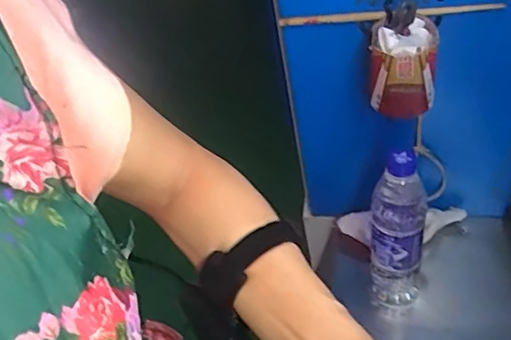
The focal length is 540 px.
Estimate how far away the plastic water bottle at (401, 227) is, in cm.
62.9
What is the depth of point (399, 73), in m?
0.524
